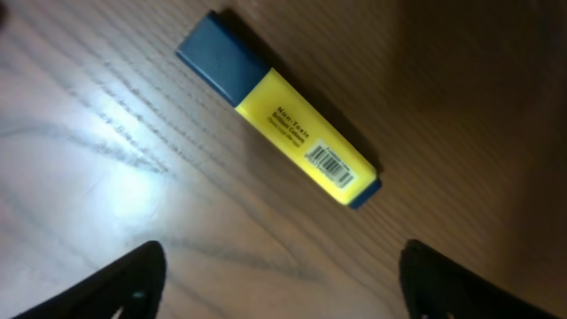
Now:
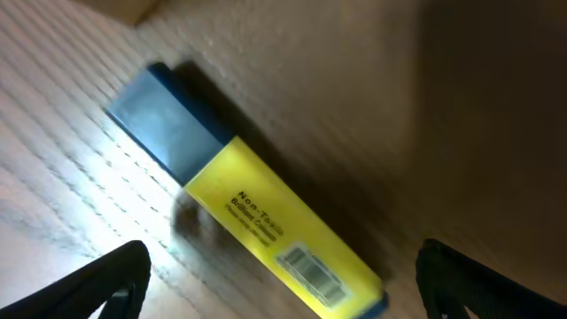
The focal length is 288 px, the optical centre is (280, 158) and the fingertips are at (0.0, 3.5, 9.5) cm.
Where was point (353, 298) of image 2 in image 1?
[358, 180]
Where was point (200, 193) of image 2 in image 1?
[249, 110]
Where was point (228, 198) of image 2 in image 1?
[270, 113]
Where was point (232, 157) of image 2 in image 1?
[271, 82]
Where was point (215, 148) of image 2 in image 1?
[259, 76]
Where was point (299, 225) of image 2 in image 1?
[320, 131]
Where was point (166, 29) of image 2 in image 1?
out of view
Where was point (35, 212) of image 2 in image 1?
[112, 140]
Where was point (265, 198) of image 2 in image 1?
[296, 111]
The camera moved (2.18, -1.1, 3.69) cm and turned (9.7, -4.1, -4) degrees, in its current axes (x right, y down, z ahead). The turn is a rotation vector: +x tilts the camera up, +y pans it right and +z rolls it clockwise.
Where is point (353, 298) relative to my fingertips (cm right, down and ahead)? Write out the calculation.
Same point in image 1: (358, 180)
Lens distortion: small
Corrected for the turn = (358, 180) rotated by (-9.7, 4.1, 4) degrees = (380, 238)
Parallax in y = 238 - 298 = -60 px
Pixels from centre = 238 - 158 = 80 px
Depth = (focal length * move down - pixels from centre * move ahead) / parallax = (288 * (-1.1) - 80 * 3.69) / (-60) = (-316.8 - 295.2) / (-60) = -612 / (-60) = 10.2 cm
Right of the camera = (x - centre x) * depth / focal length = (353 - 280) * 10.2 / 288 = 2.6 cm
Down from the camera = (y - centre y) * depth / focal length = (298 - 158) * 10.2 / 288 = 5.0 cm
Offset = (right, down, depth) - fingertips = (2.6, 5.0, 10.2) - (0.0, 3.5, 9.5) = (2.6, 1.5, 0.7) cm
Between the fingers? maybe
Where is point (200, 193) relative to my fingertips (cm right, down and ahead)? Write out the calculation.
Same point in image 1: (249, 110)
Lens distortion: small
Corrected for the turn = (249, 110) rotated by (-9.7, 4.1, 4) degrees = (272, 158)
Parallax in x = 272 - 200 = 72 px
Pixels from centre = 272 - 280 = -8 px
Depth = (focal length * move right - pixels from centre * move ahead) / parallax = (288 * 2.18 - (-8) * 3.69) / 72 = (627.84 - (-29.52)) / 72 = 657.36 / 72 = 9.1 cm
Right of the camera = (x - centre x) * depth / focal length = (200 - 280) * 9.1 / 288 = -2.5 cm
Down from the camera = (y - centre y) * depth / focal length = (193 - 158) * 9.1 / 288 = 1.1 cm
Offset = (right, down, depth) - fingertips = (-2.5, 1.1, 9.1) - (0.0, 3.5, 9.5) = (-2.5, -2.4, -0.4) cm
Between the fingers? no
